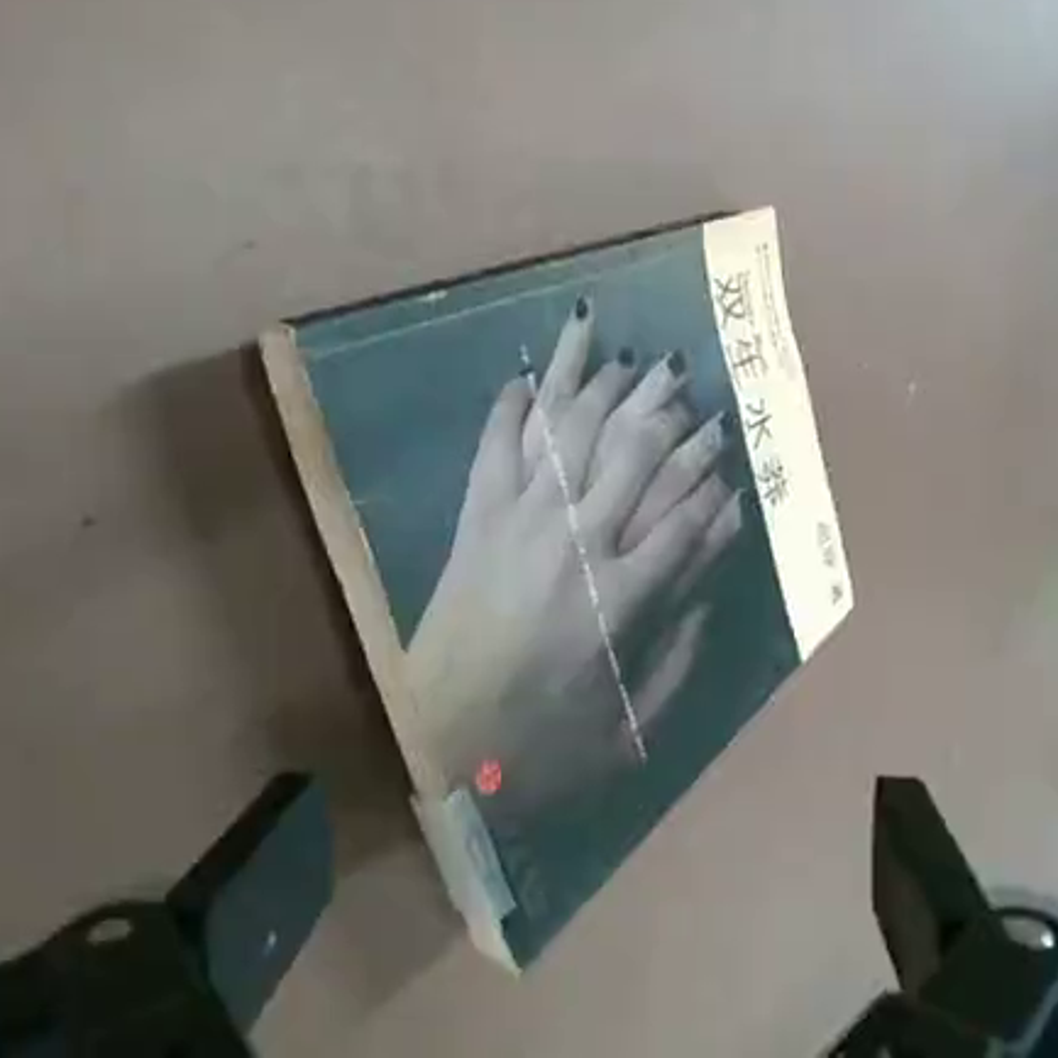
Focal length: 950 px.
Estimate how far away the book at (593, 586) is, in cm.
26.6
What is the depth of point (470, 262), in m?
0.267
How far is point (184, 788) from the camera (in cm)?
20.6
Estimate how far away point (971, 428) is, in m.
0.519
